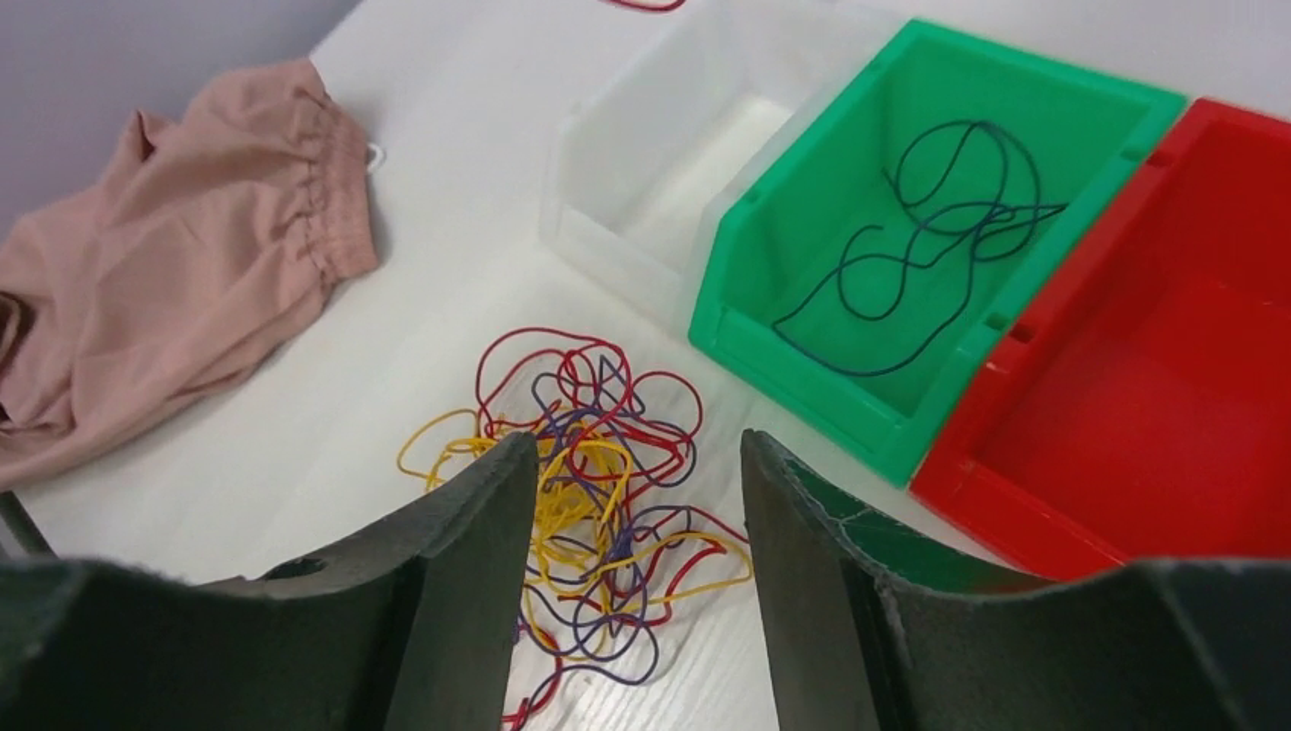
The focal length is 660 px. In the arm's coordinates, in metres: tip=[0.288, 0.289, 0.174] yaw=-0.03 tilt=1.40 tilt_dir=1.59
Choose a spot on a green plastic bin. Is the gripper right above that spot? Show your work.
Green plastic bin: at (1087, 118)
Where the gripper would land: (746, 580)
Gap right in the picture ≈ 0.165 m
Gap up in the picture ≈ 0.164 m
Picture right, in the arm's axes = (cos(yaw), sin(yaw)) = (cos(-0.03), sin(-0.03)) = (1.000, -0.030)
Picture up, in the arm's axes = (-sin(yaw), cos(yaw)) = (0.030, 1.000)
Move = gap right × picture right + gap up × picture up = 0.165 × (1.000, -0.030) + 0.164 × (0.030, 1.000) = (0.170, 0.159) m
Goal = tip + move = (0.288, 0.289) + (0.170, 0.159) = (0.458, 0.448) m
Length of the move = √(0.170² + 0.159²) = 0.233 m
Lined up (within 0.02 m)? 0.233 ≥ 0.02, so no
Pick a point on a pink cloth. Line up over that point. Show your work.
Pink cloth: at (172, 270)
Where the gripper would land: (746, 580)
Gap right in the picture ≈ -0.368 m
Gap up in the picture ≈ 0.215 m
Picture right, in the arm's axes = (cos(yaw), sin(yaw)) = (cos(-0.03), sin(-0.03)) = (1.000, -0.030)
Picture up, in the arm's axes = (-sin(yaw), cos(yaw)) = (0.030, 1.000)
Move = gap right × picture right + gap up × picture up = -0.368 × (1.000, -0.030) + 0.215 × (0.030, 1.000) = (-0.362, 0.226) m
Goal = tip + move = (0.288, 0.289) + (-0.362, 0.226) = (-0.074, 0.515) m
Length of the move = √((-0.362)² + 0.226²) = 0.427 m
Lined up to begin with (within 0.02 m)? 0.427 ≥ 0.02, so no
